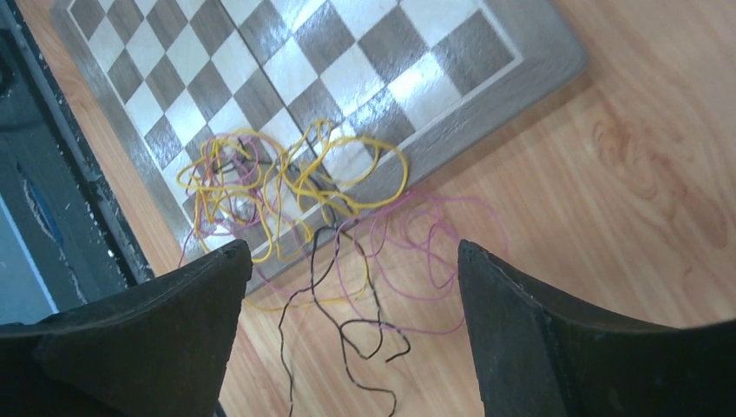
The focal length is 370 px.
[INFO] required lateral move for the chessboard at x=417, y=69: right
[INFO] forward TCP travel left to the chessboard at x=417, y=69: 10.1 cm
